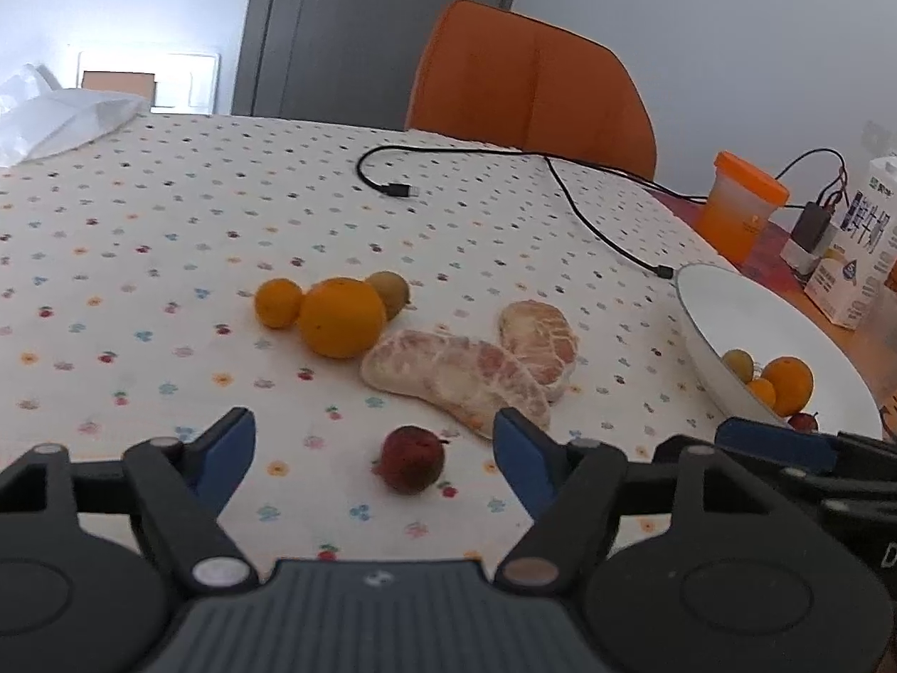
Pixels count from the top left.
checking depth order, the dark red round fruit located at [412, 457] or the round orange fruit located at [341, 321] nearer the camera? the dark red round fruit
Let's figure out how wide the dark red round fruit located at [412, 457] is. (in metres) 0.024 m
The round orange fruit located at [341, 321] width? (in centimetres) 3.8 cm
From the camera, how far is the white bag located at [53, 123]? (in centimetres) 33.1 cm
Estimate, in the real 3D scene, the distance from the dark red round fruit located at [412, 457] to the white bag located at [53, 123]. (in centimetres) 35.0 cm
